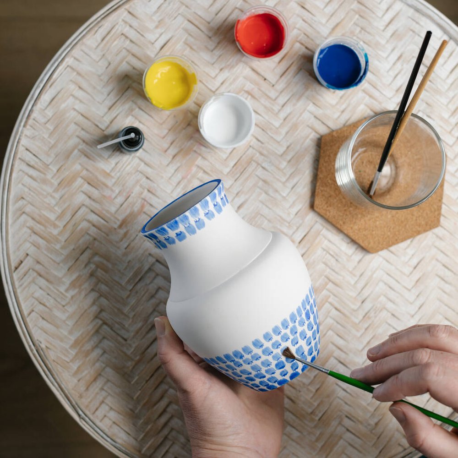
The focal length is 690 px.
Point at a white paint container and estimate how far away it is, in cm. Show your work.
Location: (226, 120)
Edges: (198, 122), (254, 118)
Span in pixels = √((254 - 198)² + (122 - 118)²) = 56 px
Actual span ≈ 4.7 cm
Distance = focal length · actual span / span in pixels = 690 · 4.7 / 56 = 57.9 cm
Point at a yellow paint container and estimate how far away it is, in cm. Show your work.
Location: (170, 83)
Edges: (144, 92), (195, 73)
Span in pixels = √((195 - 144)² + (92 - 73)²) = 54 px
Actual span ≈ 4.5 cm
Distance = focal length · actual span / span in pixels = 690 · 4.5 / 54 = 57.5 cm
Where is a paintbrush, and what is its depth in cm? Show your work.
Location: (399, 112)
Edges: (370, 196), (429, 30)
Span in pixels = √((429 - 370)² + (196 - 30)²) = 176 px
Actual span ≈ 12.5 cm
Distance = focal length · actual span / span in pixels = 690 · 12.5 / 176 = 49.0 cm
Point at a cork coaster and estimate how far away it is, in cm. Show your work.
Location: (363, 218)
Edges: (318, 171), (414, 236)
Span in pixels = √((414 - 318)² + (236 - 171)²) = 116 px
Actual span ≈ 9.7 cm
Distance = focal length · actual span / span in pixels = 690 · 9.7 / 116 = 57.7 cm
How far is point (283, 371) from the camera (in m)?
0.50
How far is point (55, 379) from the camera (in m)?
0.56
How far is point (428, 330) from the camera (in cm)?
49.4
